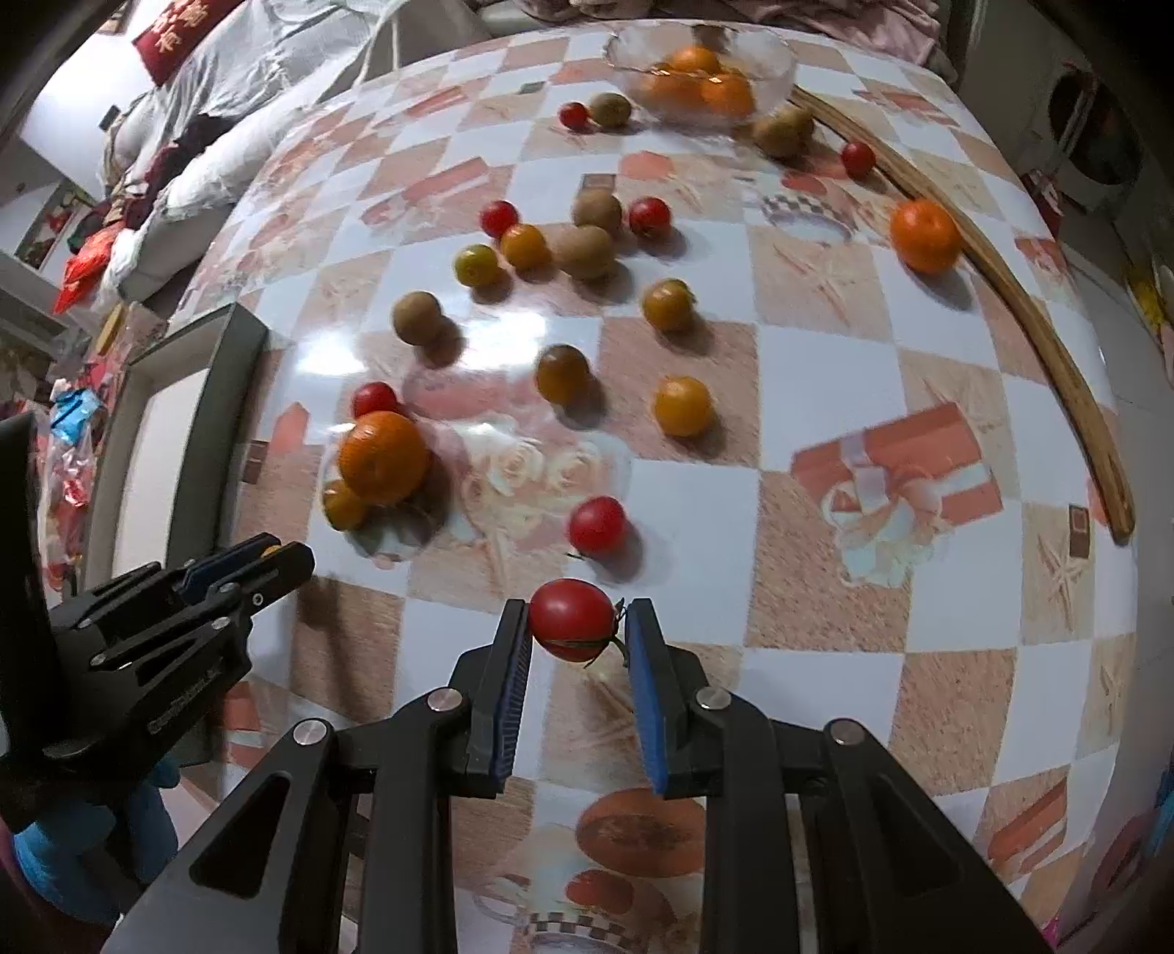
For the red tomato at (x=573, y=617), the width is 2.3 centimeters.
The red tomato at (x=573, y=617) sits 11.0 centimeters from the camera.
